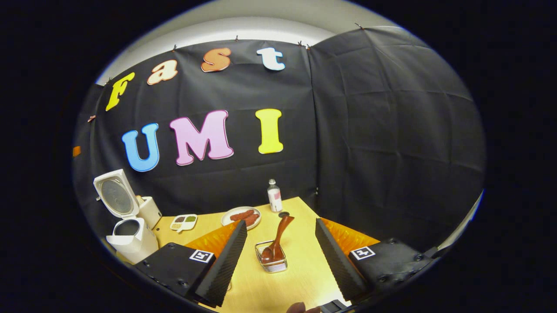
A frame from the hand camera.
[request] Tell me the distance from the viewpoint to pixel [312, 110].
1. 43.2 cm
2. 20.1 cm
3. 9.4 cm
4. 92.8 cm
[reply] 4
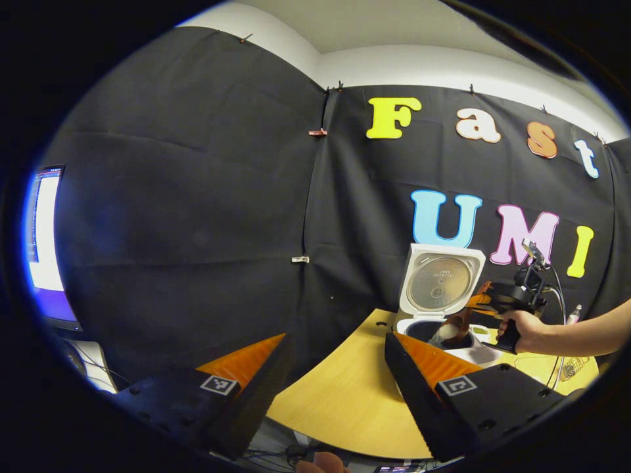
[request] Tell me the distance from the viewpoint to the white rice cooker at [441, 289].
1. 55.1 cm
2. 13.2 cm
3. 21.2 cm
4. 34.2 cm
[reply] 1
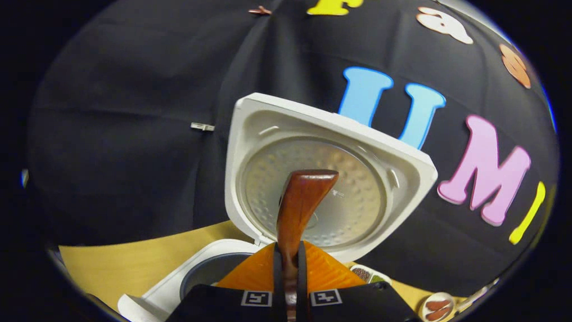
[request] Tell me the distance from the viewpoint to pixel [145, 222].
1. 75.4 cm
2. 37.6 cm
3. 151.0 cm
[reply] 1
